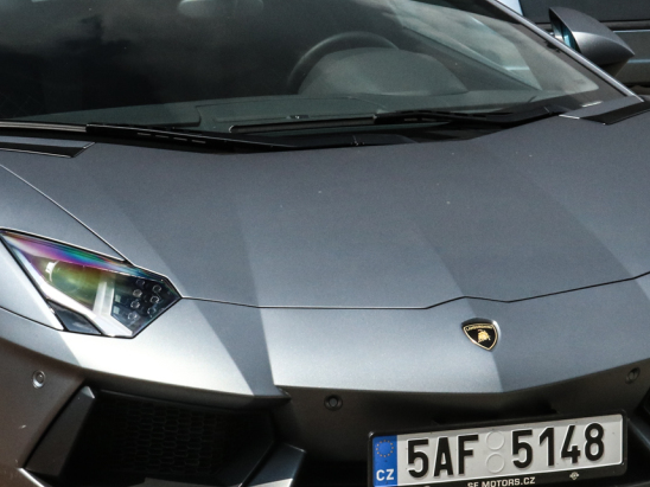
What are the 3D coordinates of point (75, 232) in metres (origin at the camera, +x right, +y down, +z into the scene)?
(-0.54, -0.02, 4.21)

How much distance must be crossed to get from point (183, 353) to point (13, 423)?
42 centimetres

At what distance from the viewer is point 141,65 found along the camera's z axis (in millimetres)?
4883

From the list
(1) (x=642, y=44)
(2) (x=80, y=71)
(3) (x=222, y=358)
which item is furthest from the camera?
(1) (x=642, y=44)

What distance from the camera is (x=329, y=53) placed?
507cm

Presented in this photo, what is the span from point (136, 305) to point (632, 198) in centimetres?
121

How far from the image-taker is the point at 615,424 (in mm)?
4172

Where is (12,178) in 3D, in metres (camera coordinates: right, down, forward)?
(-0.70, -0.15, 4.40)

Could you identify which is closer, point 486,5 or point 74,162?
point 74,162

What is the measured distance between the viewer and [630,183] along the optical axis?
460 centimetres

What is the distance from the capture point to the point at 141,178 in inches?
174

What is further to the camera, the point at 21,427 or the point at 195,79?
the point at 195,79

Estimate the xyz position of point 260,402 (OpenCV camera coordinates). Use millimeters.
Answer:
(-131, 322, 3973)

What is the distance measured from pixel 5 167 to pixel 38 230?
29 cm

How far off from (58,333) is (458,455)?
0.86 meters

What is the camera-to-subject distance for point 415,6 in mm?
5380

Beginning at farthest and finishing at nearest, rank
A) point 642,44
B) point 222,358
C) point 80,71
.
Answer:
1. point 642,44
2. point 80,71
3. point 222,358

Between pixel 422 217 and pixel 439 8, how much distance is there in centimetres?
119

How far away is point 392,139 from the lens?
474 cm

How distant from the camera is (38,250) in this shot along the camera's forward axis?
4.19 metres

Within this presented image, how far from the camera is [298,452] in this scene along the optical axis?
4044 mm

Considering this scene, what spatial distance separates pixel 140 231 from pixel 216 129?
21.5 inches

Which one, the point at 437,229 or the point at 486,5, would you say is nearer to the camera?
the point at 437,229
